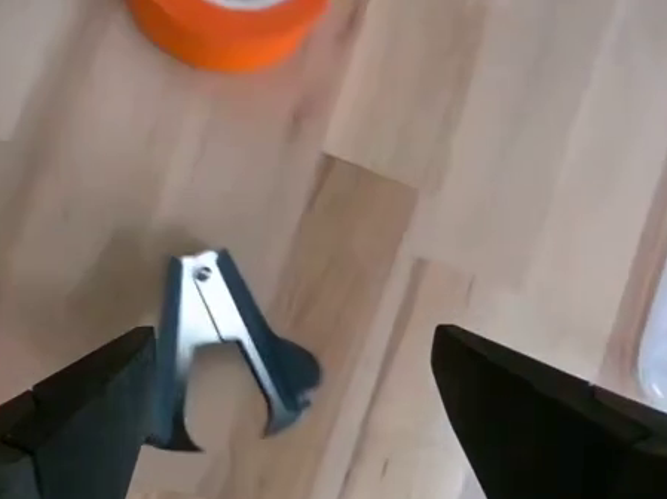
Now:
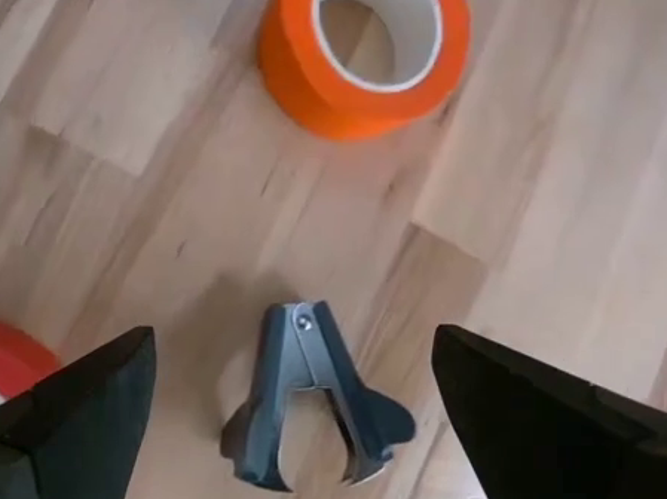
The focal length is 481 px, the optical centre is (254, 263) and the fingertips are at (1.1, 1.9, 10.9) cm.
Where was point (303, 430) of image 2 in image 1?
[212, 385]
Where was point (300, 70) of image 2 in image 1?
[154, 1]
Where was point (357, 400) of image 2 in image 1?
[268, 349]
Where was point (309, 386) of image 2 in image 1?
[215, 340]
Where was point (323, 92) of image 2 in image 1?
[188, 21]
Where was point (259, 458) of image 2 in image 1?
[162, 420]
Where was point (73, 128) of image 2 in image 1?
out of view
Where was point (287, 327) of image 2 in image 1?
[185, 281]
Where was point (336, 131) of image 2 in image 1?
[224, 62]
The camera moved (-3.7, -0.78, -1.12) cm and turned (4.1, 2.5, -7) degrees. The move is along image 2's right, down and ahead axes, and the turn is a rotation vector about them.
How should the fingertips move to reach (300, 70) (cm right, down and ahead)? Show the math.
In image 1: (154, 1)
Lens distortion: small
With the camera's turn undone = (154, 1) rotated by (-4.1, -2.5, 7) degrees = (166, 31)
Parallax in x = 166 - 300 = -134 px
Pixels from centre = 166 - 254 = -88 px
Depth = (focal length * move right - pixels from centre * move ahead) / parallax = (481 * (-3.7) - (-88) * (-1.12)) / (-134) = (-1779.7 - 98.56) / (-134) = -1878.26 / (-134) = 14.0 cm
Right of the camera = (x - centre x) * depth / focal length = (300 - 254) * 14.0 / 481 = 1.3 cm
Down from the camera = (y - centre y) * depth / focal length = (70 - 263) * 14.0 / 481 = -5.6 cm
From the fingertips = (right, down, depth) - fingertips = (1.3, -5.6, 14.0) - (1.1, 1.9, 10.9) = (0.2, -7.5, 3.1) cm
Is that point where the fingertips would close? no
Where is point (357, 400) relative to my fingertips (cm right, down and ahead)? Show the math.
In image 1: (268, 349)
Lens distortion: small
With the camera's turn undone = (268, 349) rotated by (-4.1, -2.5, 7) degrees = (234, 385)
Parallax in x = 234 - 357 = -123 px
Pixels from centre = 234 - 254 = -20 px
Depth = (focal length * move right - pixels from centre * move ahead) / parallax = (481 * (-3.7) - (-20) * (-1.12)) / (-123) = (-1779.7 - 22.4) / (-123) = -1802.1 / (-123) = 14.7 cm
Right of the camera = (x - centre x) * depth / focal length = (357 - 254) * 14.7 / 481 = 3.1 cm
Down from the camera = (y - centre y) * depth / focal length = (400 - 263) * 14.7 / 481 = 4.2 cm
From the fingertips = (right, down, depth) - fingertips = (3.1, 4.2, 14.7) - (1.1, 1.9, 10.9) = (2.0, 2.3, 3.8) cm
Is that point where the fingertips would close? no
